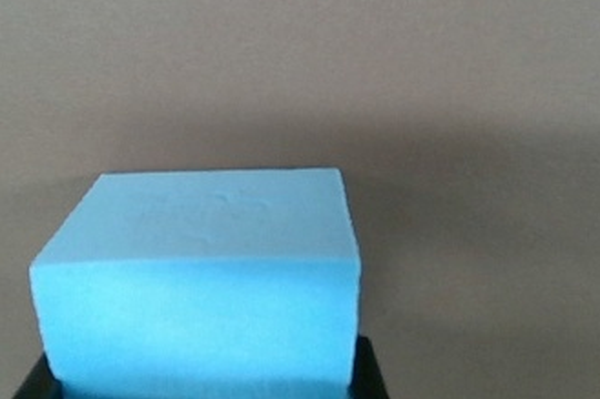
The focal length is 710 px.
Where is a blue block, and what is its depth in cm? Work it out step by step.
Pixel: (196, 292)
Edge pixels: (49, 358), (352, 354)
Size in pixels = sqrt((352 - 49)^2 + (358 - 354)^2) = 303 px
Actual size: about 5.7 cm
Depth = focal length * actual size / size in pixels = 710 * 5.7 / 303 = 13.4 cm
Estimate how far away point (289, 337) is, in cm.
13.2
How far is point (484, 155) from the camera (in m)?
0.182
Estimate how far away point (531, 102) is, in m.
0.180
